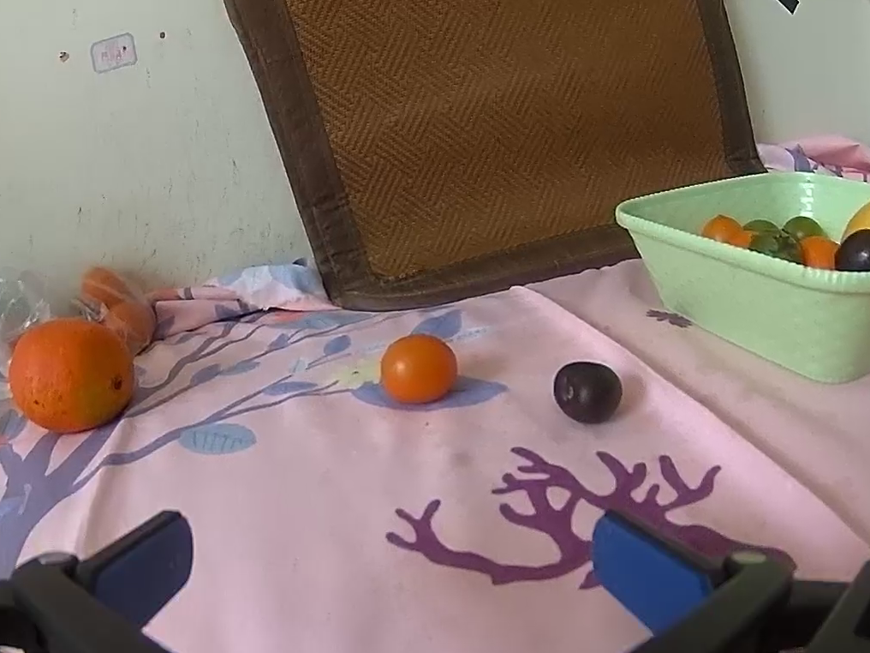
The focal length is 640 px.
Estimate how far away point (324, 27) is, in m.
0.406
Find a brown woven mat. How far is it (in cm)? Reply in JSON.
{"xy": [487, 69], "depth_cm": 43.3}
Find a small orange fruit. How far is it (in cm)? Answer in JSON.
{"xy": [419, 368], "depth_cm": 26.9}
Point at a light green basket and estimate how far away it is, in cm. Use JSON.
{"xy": [759, 320], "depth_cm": 24.1}
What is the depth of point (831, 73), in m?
0.489
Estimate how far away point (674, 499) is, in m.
0.189
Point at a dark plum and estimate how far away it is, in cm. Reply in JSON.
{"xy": [589, 392], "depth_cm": 23.0}
